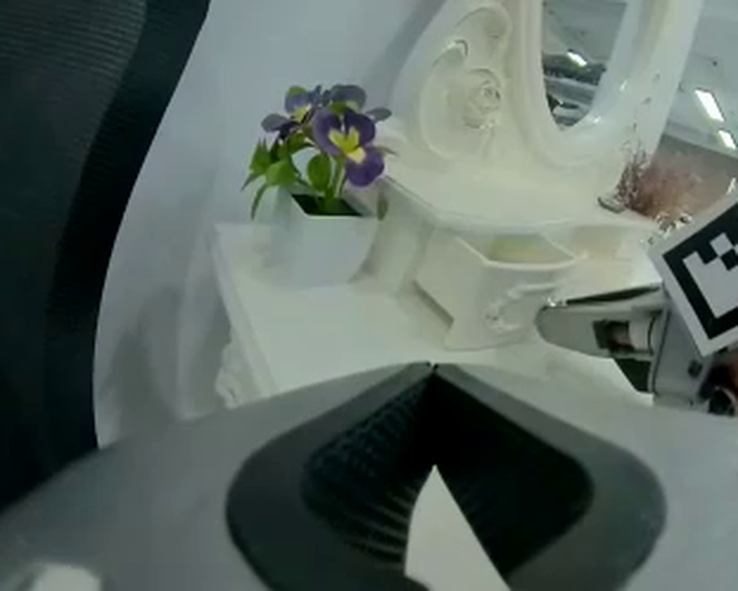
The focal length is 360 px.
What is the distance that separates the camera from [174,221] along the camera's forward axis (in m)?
0.357

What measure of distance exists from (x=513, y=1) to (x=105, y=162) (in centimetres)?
41.1

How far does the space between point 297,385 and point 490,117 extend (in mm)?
337

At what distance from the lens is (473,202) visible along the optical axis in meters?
0.314

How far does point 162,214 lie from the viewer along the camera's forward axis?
13.66 inches

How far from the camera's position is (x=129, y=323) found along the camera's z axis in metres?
0.400

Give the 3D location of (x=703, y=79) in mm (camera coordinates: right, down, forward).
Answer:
(3706, -2142, 2416)

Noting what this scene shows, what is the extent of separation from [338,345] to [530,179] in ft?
1.323

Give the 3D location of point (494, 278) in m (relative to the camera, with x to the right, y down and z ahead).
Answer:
(0.091, -0.009, 0.255)

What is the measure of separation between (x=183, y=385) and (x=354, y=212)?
1.223 feet

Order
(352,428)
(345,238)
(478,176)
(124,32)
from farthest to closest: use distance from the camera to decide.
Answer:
(478,176) > (345,238) > (124,32) > (352,428)

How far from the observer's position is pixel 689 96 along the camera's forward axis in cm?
274.2

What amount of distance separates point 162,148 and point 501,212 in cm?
33.3

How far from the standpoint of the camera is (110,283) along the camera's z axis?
363mm

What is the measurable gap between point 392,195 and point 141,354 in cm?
37.0

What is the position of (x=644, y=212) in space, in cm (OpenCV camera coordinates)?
(66.4, -16.5, 70.2)

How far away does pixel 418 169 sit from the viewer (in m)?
0.357

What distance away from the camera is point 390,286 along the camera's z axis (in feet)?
1.021

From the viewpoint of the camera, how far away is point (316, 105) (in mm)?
216

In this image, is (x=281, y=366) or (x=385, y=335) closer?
(x=281, y=366)

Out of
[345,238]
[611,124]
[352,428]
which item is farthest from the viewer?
[611,124]

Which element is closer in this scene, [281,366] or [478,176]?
[281,366]

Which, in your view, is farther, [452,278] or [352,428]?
[452,278]
